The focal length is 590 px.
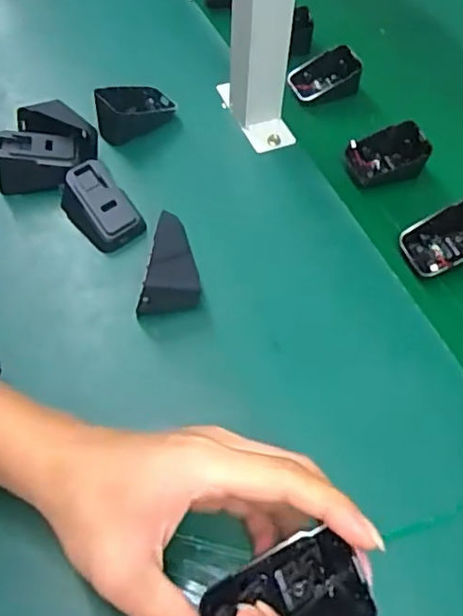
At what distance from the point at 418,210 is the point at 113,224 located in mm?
263

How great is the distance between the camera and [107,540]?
289 mm

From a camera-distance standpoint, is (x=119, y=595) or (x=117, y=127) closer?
(x=119, y=595)

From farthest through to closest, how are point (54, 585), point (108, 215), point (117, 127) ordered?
point (117, 127) > point (108, 215) > point (54, 585)

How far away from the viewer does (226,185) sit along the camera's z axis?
0.525 m

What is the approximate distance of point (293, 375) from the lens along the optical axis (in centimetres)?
43.2

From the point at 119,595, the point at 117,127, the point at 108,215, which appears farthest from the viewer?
the point at 117,127

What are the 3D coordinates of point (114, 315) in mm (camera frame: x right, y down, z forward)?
(-83, 0, 438)

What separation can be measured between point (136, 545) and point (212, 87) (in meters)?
0.430

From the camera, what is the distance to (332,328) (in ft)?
1.479

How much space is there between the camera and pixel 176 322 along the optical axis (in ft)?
1.442

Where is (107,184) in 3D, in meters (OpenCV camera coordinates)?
(-0.098, -0.102, 0.466)

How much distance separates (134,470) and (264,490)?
59 millimetres

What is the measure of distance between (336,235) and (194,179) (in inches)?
5.47

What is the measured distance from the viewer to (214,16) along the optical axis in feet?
2.121

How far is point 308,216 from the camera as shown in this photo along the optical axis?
0.509 meters

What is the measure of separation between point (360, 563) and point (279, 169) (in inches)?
13.40

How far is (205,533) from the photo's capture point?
0.372 m

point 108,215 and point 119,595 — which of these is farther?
point 108,215

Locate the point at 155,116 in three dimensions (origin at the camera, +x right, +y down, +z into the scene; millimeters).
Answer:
(-70, -177, 517)

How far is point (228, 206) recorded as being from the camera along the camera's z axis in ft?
1.689

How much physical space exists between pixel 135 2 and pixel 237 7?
0.253 metres
